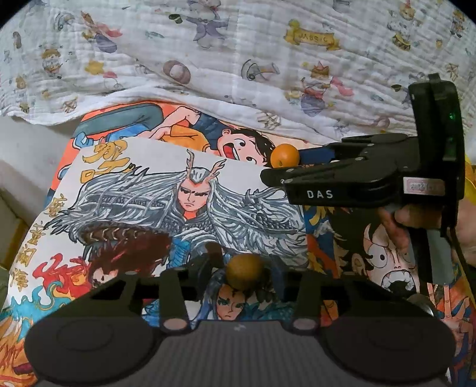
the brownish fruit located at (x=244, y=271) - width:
0.03 metres.
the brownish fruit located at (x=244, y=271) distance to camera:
0.15 metres.
